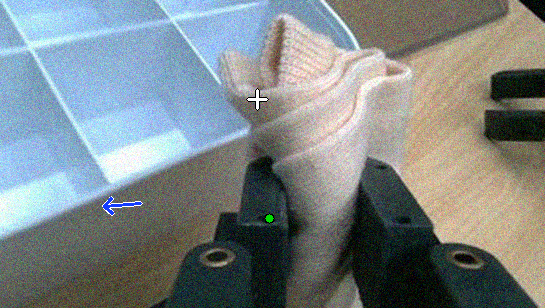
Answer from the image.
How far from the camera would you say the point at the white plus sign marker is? Estimated at 8.4 centimeters.
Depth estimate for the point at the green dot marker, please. I'd estimate 7.6 centimeters.
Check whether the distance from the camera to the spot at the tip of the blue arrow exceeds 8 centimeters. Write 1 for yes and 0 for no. 1
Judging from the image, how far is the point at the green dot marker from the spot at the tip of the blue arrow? That's roughly 7.0 centimeters.
